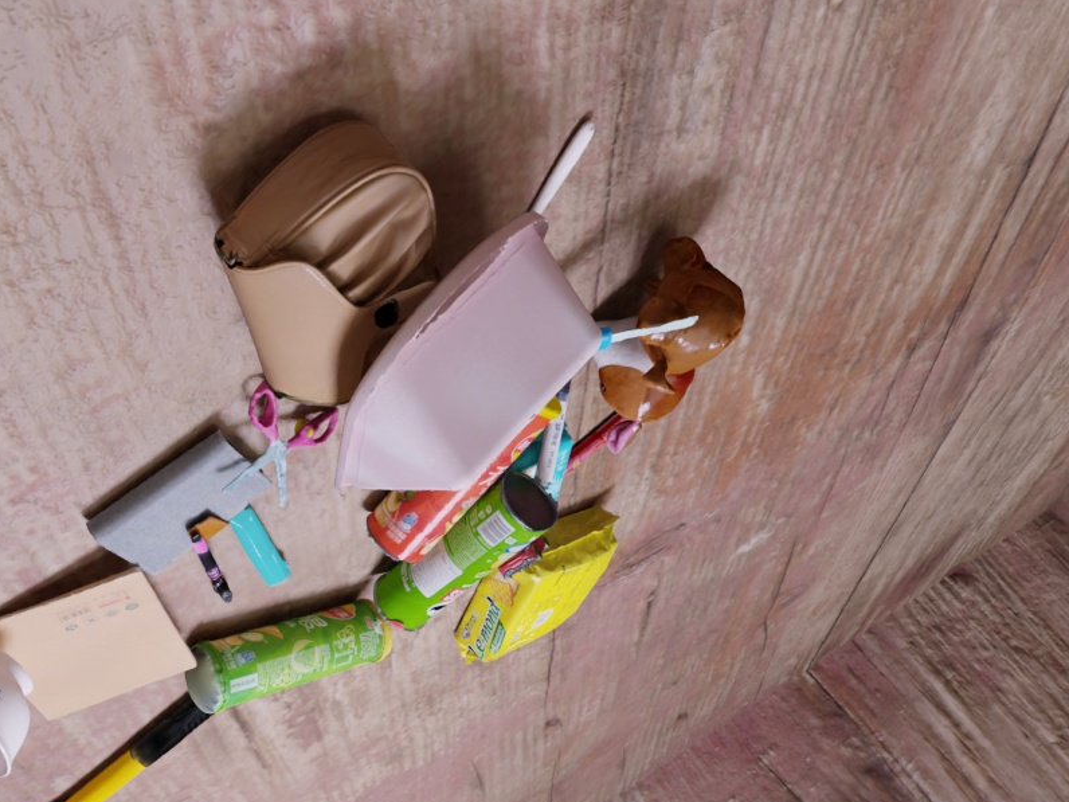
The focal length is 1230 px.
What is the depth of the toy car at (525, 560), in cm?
137.0
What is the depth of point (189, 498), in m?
0.982
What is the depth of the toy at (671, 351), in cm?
116.2
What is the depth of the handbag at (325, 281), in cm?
84.0
